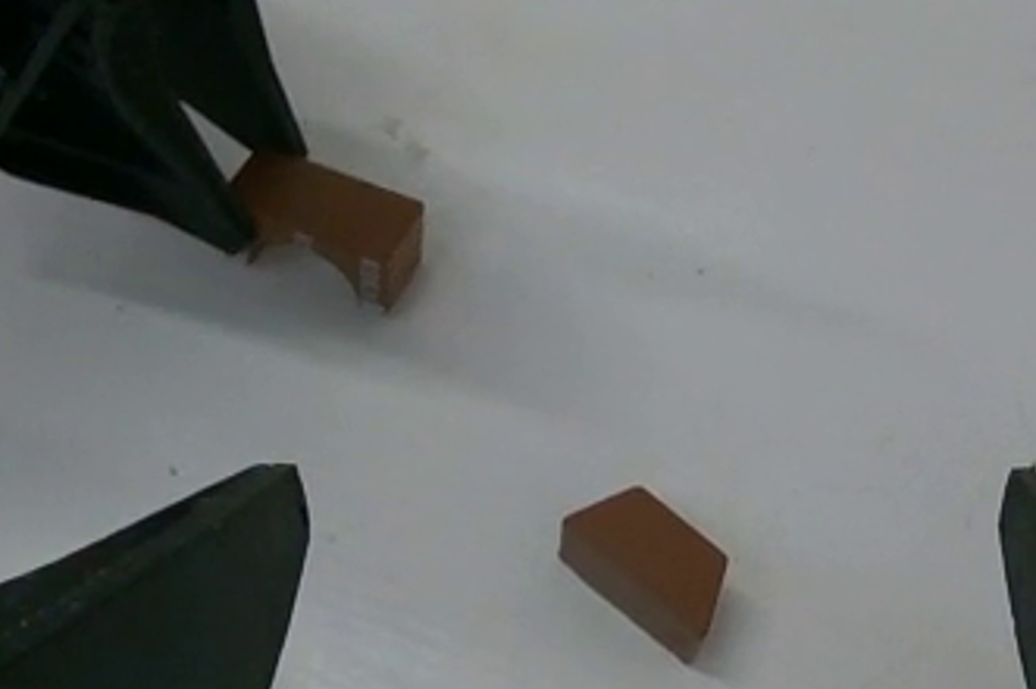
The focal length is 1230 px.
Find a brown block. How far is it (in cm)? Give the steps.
Position in the image: (636, 552)
Endpoints: (582, 509), (712, 613)
Apparent span = √((712 - 582)² + (613 - 509)²) = 166 px
Physical span ≈ 4.7 cm
Depth = focal length × physical span / apparent span = 1230 × 4.7 / 166 = 34.8 cm
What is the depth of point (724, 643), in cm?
37.0
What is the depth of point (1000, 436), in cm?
41.9
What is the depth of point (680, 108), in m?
0.475
